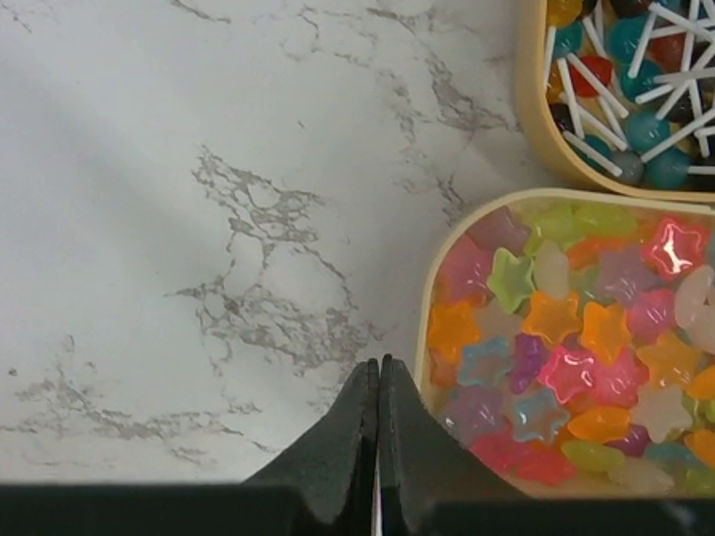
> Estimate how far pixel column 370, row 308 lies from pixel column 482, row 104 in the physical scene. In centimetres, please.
~8 centimetres
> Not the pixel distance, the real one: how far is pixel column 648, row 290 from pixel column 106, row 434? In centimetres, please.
~21 centimetres
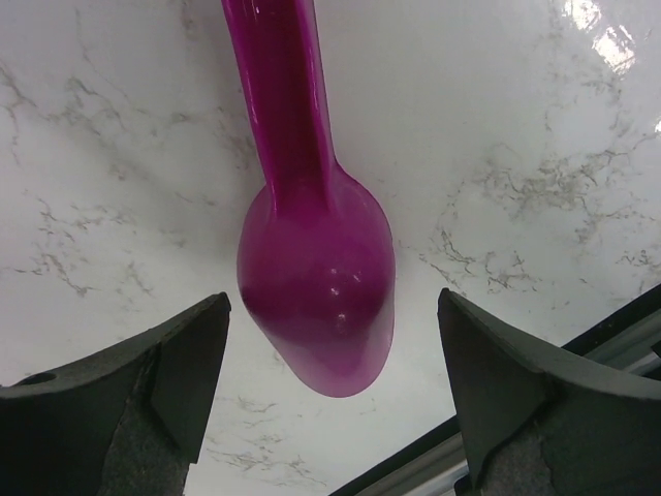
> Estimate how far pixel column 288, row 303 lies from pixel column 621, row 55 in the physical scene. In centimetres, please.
~13 centimetres
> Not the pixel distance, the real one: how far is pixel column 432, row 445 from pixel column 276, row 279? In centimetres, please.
~20 centimetres
